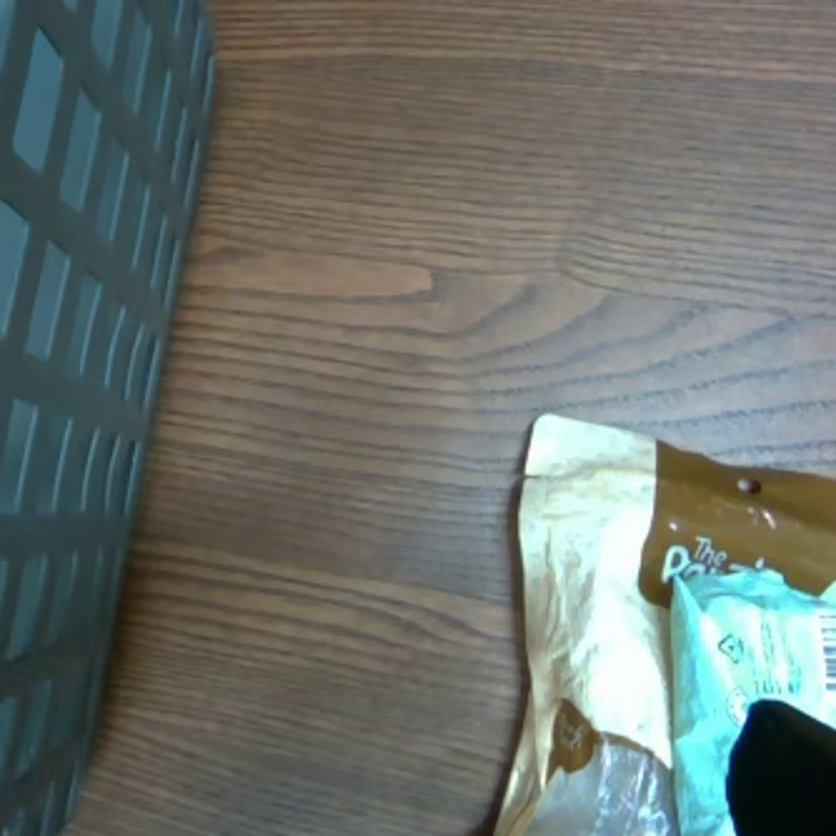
(1) how much further forward from the gripper tips to the teal packet
Solution: approx. 12.6 cm
(2) Q: lateral offset of the teal packet from the end effector's fingertips.
Solution: 13.8 cm to the right
